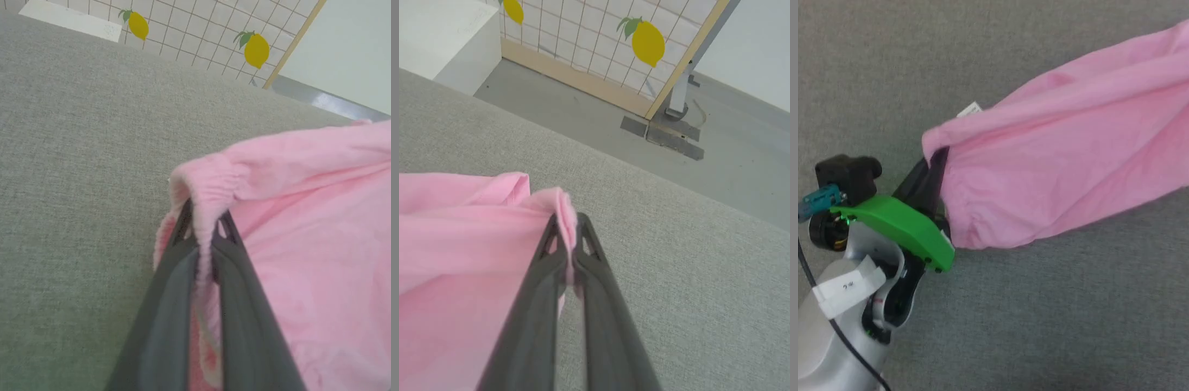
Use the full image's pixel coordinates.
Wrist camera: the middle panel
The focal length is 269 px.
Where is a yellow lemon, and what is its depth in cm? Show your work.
Pixel: (649, 41)
Edges: (622, 19), (661, 57)
Size in pixels = √((661 - 622)² + (57 - 19)²) = 54 px
True size ≈ 12.3 cm
Distance = focal length × true size / size in pixels = 269 × 12.3 / 54 = 61.3 cm
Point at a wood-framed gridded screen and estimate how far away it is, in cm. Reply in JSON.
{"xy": [593, 33], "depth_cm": 63.0}
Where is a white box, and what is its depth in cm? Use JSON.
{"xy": [429, 33], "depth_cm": 59.8}
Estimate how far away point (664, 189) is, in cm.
26.9
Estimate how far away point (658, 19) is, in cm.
55.3
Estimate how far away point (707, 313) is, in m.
0.212
